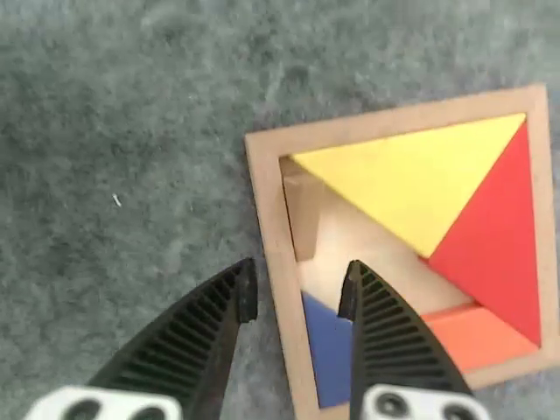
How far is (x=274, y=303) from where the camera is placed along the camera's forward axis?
0.499 ft

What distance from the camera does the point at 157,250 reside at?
14.7 centimetres

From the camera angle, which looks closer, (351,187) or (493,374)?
(351,187)

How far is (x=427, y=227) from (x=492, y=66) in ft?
0.230

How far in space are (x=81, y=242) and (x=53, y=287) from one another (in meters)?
0.019

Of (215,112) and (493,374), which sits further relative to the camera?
(493,374)

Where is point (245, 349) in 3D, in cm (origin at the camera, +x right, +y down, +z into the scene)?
(-1.8, 5.6, 15.8)

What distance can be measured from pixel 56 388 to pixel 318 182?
0.124 m

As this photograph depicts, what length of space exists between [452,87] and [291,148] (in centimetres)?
7.1

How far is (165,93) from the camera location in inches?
5.52

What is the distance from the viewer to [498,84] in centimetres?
16.1

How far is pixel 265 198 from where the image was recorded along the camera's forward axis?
14.3 cm

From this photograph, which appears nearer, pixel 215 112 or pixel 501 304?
pixel 215 112

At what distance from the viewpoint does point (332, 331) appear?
155 millimetres

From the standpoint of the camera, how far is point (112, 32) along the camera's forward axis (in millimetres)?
134

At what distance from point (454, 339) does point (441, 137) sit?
0.271ft

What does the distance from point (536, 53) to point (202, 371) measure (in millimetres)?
174

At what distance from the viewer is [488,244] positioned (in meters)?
0.160

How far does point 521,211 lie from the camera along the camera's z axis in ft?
0.528

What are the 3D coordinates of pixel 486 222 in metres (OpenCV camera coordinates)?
(0.079, 0.005, 0.159)

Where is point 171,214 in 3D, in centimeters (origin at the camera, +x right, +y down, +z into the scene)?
(-4.3, 0.2, 14.6)
